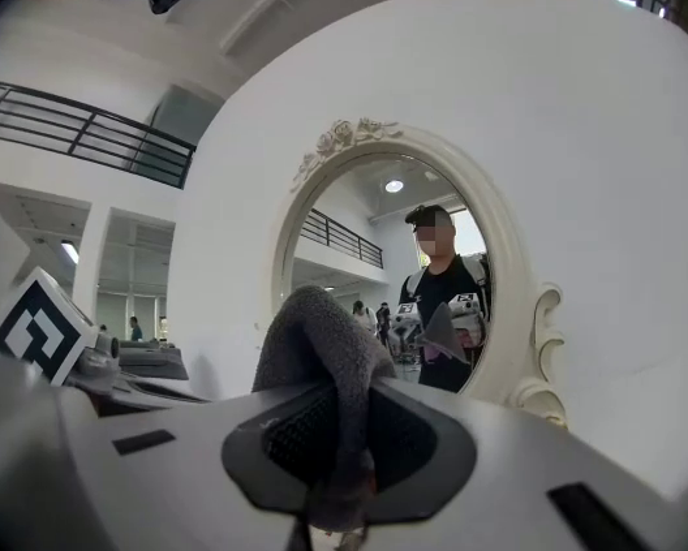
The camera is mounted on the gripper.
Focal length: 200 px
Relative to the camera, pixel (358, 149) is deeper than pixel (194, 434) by 36.3 cm.
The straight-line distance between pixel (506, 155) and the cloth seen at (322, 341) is 35.5 cm.
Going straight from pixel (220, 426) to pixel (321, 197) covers 51.7 cm.
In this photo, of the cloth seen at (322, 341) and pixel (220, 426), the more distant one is the cloth seen at (322, 341).
